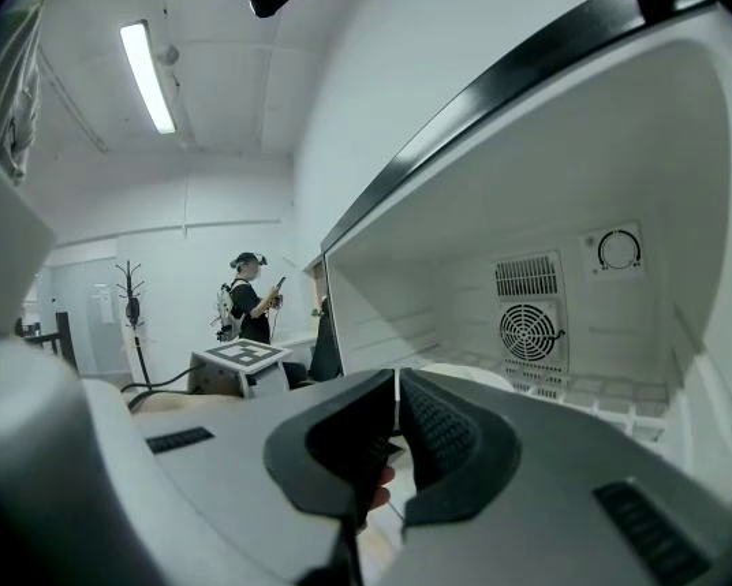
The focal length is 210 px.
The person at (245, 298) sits 156.9 centimeters from the camera.
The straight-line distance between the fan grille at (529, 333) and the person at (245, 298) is 178.1 centimeters.
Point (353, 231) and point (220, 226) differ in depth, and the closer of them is point (353, 231).
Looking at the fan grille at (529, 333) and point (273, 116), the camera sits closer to the fan grille at (529, 333).
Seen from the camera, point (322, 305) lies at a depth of 164.9 centimeters.
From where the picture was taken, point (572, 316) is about 17.2 centimeters away.
